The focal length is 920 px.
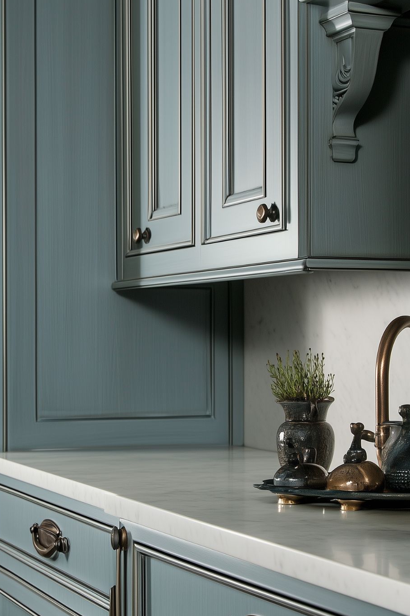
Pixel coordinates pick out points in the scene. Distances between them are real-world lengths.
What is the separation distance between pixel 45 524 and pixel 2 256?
2.42 feet

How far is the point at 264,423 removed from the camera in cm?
240

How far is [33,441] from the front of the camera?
231 centimetres

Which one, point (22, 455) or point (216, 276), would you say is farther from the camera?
point (22, 455)

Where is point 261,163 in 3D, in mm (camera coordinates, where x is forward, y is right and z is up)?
(1655, 102, 258)

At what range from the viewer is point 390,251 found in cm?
156

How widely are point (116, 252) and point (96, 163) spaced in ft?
0.76

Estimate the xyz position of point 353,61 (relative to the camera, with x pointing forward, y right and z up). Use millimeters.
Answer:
(1493, 240, 397)

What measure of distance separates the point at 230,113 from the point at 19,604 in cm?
116

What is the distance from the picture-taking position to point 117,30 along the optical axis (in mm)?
2380

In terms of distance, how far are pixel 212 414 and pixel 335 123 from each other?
114 cm

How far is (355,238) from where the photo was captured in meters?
1.54

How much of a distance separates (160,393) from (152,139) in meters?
0.68

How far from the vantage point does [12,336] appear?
2298 millimetres

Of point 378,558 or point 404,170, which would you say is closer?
point 378,558

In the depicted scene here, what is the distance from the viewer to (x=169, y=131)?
6.82ft

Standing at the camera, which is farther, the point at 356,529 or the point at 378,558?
the point at 356,529

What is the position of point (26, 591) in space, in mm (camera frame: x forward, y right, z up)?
(1977, -385, -611)

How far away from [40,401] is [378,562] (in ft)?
4.87

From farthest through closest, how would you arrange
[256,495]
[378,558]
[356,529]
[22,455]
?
[22,455]
[256,495]
[356,529]
[378,558]

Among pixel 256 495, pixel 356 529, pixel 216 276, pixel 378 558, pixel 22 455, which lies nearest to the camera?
pixel 378 558

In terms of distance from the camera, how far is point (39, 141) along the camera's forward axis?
2344 mm

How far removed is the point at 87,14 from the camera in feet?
7.84
